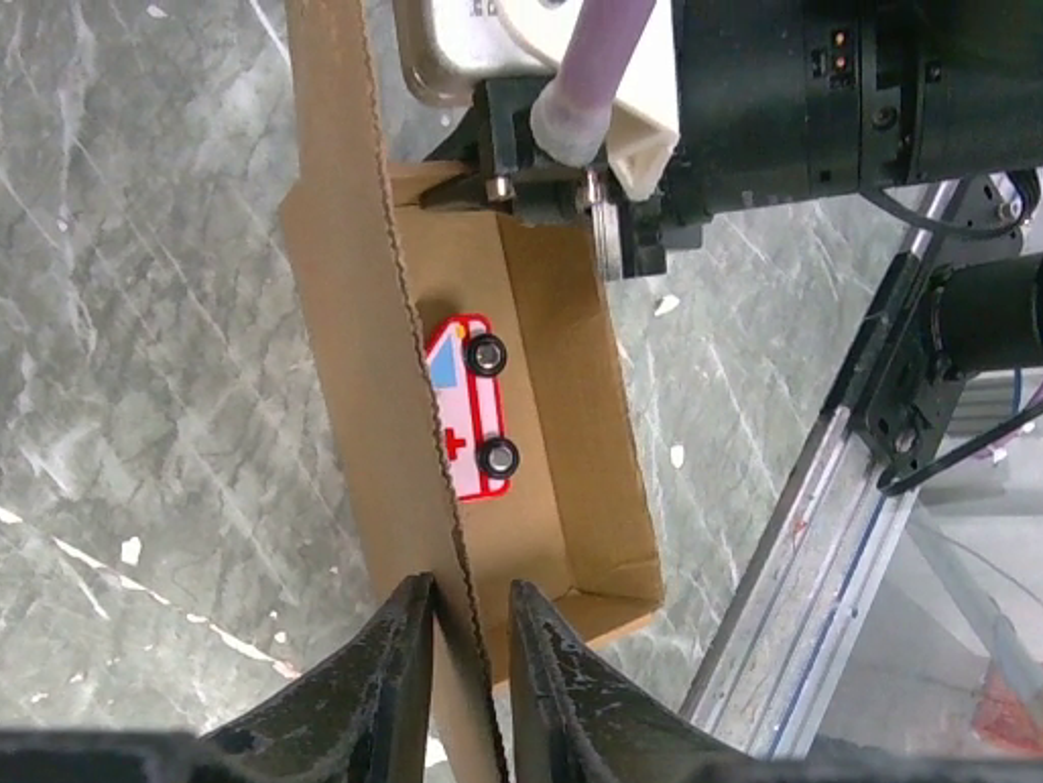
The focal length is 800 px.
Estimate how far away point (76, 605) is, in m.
0.25
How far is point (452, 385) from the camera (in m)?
0.30
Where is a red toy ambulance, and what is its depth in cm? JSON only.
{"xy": [464, 354], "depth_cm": 29.8}
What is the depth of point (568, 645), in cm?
11.3
